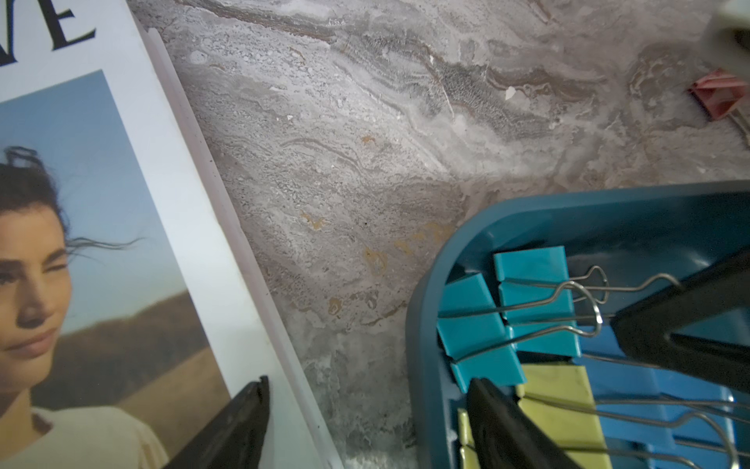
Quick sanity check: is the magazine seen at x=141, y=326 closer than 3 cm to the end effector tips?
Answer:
no
